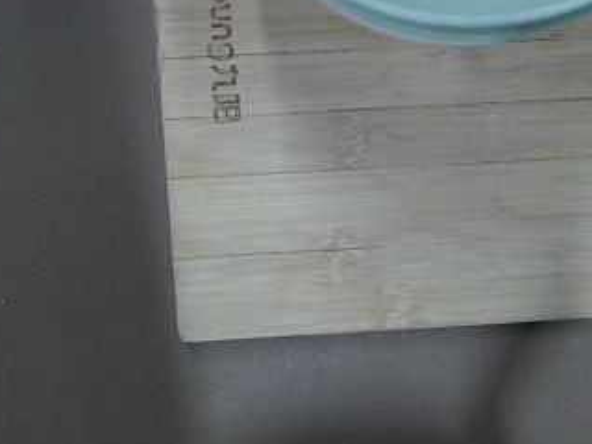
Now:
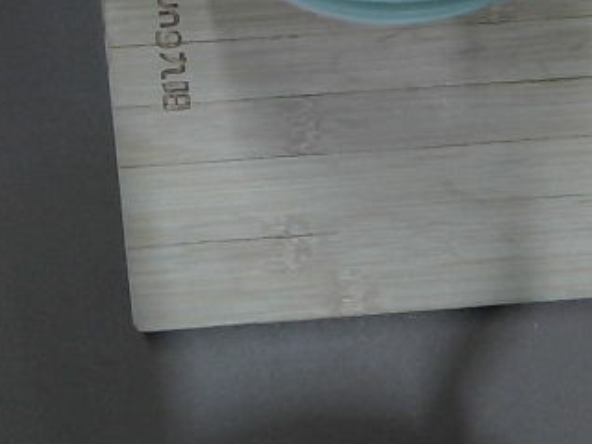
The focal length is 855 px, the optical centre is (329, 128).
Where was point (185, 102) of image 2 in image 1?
[235, 114]
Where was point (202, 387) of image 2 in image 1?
[244, 398]
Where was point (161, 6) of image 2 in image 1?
[214, 18]
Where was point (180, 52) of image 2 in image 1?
[231, 65]
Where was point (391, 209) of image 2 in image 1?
[437, 225]
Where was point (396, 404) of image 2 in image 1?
[437, 417]
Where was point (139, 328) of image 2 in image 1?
[184, 338]
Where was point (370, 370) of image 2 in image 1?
[412, 384]
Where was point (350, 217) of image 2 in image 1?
[397, 231]
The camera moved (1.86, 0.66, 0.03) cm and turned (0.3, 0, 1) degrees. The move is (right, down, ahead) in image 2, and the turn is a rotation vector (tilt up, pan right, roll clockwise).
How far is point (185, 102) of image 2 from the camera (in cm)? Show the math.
Match in image 1: (235, 114)
Lens distortion: small
With the camera's turn undone = (235, 114) rotated by (-0.3, 0, -1) degrees = (235, 120)
Disparity in x = 235 - 185 = 50 px
Pixels from centre = 235 - 329 = -94 px
Depth = (focal length * move right - pixels from centre * move ahead) / disparity = (855 * 1.86 - (-94) * 0.03) / 50 = (1590.3 - (-2.82)) / 50 = 1593.12 / 50 = 31.9 cm
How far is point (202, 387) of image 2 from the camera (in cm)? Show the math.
Match in image 1: (244, 398)
Lens distortion: small
With the camera's turn undone = (244, 398) rotated by (-0.3, 0, -1) degrees = (249, 404)
Disparity in x = 249 - 202 = 47 px
Pixels from centre = 249 - 329 = -80 px
Depth = (focal length * move right - pixels from centre * move ahead) / disparity = (855 * 1.86 - (-80) * 0.03) / 47 = (1590.3 - (-2.4)) / 47 = 1592.7 / 47 = 33.9 cm
